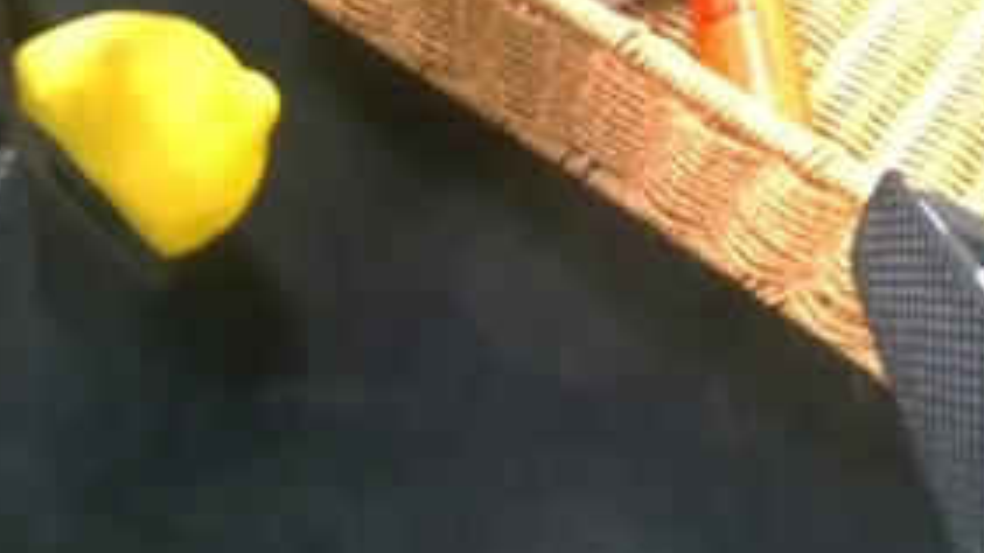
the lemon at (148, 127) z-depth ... 0.275 meters
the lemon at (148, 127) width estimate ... 0.065 meters
